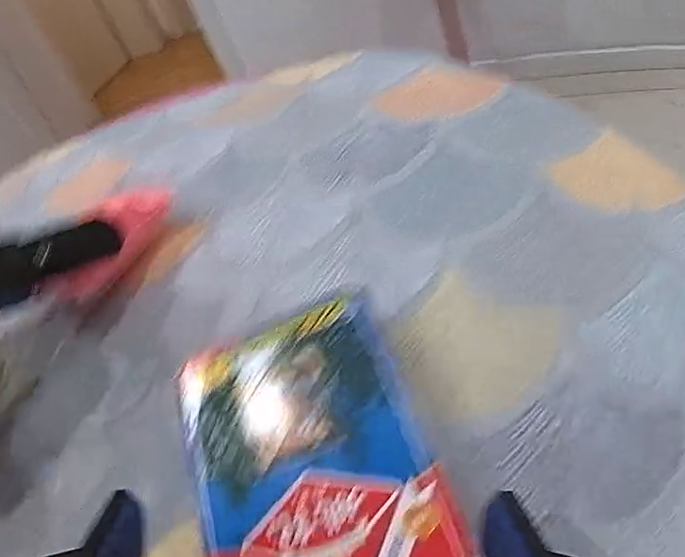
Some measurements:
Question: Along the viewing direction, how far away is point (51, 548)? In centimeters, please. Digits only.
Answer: 15.6

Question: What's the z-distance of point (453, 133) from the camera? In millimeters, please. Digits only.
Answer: 228

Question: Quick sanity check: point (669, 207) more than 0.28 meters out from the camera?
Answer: nope

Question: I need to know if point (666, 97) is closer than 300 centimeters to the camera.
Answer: yep

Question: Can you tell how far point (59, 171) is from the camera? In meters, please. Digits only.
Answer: 0.333

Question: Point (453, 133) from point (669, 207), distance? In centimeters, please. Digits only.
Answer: 9.1

